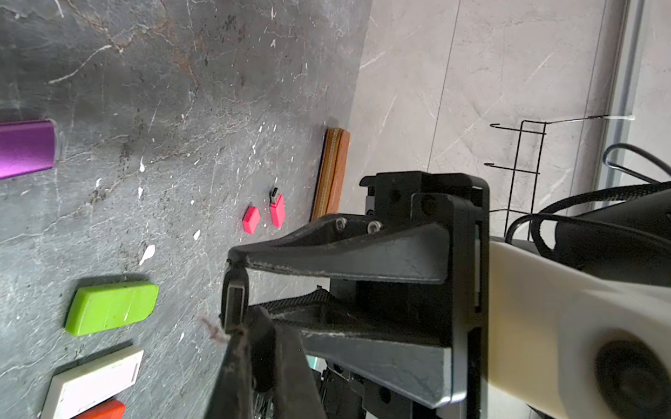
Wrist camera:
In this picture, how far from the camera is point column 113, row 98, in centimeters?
14.2 centimeters
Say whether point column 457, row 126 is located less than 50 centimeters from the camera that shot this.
no
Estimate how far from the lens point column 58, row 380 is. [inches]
6.0 inches
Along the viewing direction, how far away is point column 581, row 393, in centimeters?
11.5 centimeters
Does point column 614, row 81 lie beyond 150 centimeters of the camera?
no
